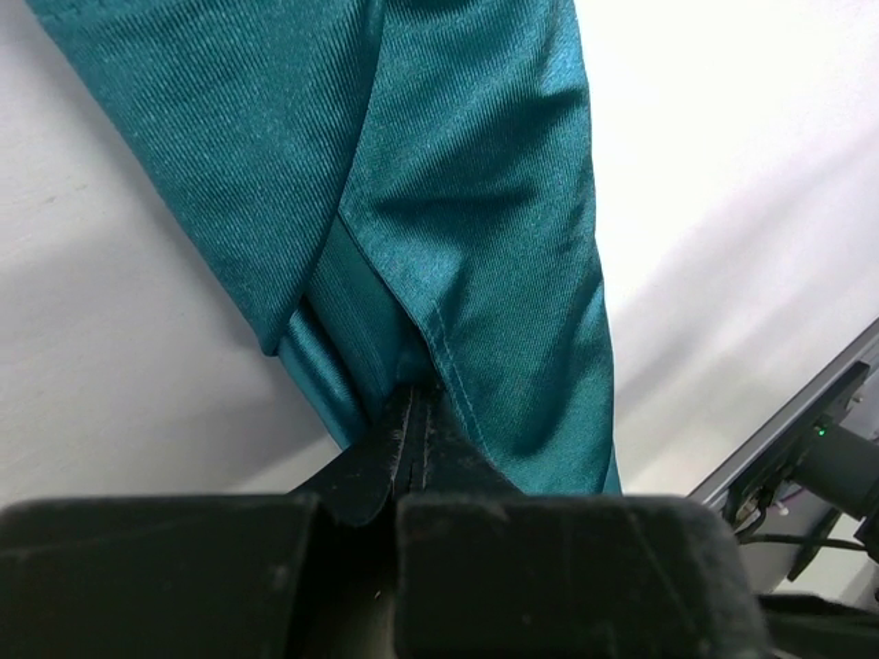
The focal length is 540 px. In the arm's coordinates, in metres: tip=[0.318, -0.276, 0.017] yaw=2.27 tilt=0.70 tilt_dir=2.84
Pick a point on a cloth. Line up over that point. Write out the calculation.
Cloth: pixel (371, 164)
Spot straight below the gripper: (410, 385)
Offset right in the picture ≈ -0.011 m
Offset up in the picture ≈ 0.066 m
Picture right, in the arm's axes = (cos(yaw), sin(yaw)) = (cos(2.27), sin(2.27)) = (-0.644, 0.765)
Picture up, in the arm's axes = (-sin(yaw), cos(yaw)) = (-0.765, -0.644)
Move = offset right × picture right + offset up × picture up = -0.011 × (-0.644, 0.765) + 0.066 × (-0.765, -0.644) = (-0.043, -0.051) m
Goal = tip + move = (0.318, -0.276) + (-0.043, -0.051) = (0.275, -0.327) m
Length of the move = √((-0.043)² + (-0.051)²) = 0.067 m
Lined up before moving (within 0.02 m)? 0.067 ≥ 0.02, so no
